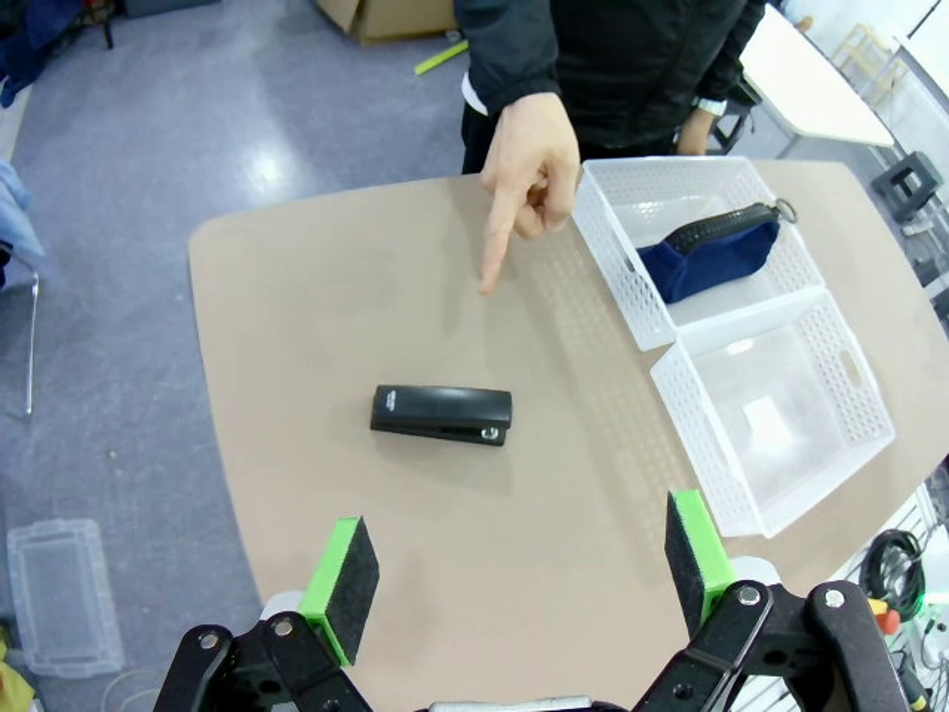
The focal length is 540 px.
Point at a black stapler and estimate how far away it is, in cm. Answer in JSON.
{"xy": [441, 416], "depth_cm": 42.6}
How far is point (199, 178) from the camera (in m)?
1.562
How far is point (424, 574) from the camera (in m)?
0.419
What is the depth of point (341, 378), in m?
0.469
